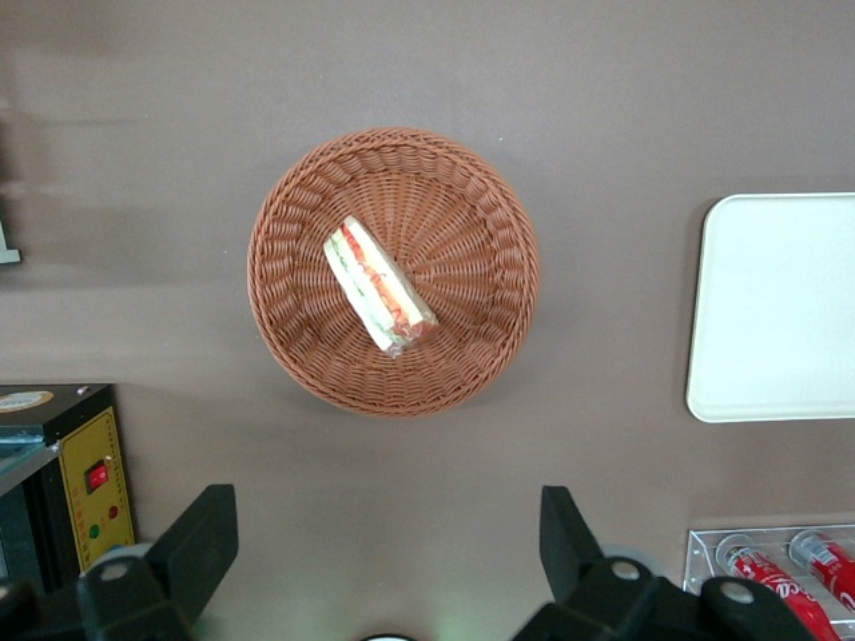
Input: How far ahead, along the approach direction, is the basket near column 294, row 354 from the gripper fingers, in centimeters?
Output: Looks like 38.3 centimeters.
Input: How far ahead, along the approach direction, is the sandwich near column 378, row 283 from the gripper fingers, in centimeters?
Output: Looks like 32.9 centimeters.
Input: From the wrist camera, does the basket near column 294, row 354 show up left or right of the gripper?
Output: The basket near column 294, row 354? left.
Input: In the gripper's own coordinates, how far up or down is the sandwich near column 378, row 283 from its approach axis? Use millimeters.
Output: Move 39 millimeters up.
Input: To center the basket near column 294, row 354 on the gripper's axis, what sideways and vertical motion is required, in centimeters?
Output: It's 13.0 centimeters left and 4.0 centimeters down in the gripper's frame.
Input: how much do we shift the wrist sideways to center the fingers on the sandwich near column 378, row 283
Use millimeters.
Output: 35 millimeters left, more or less.
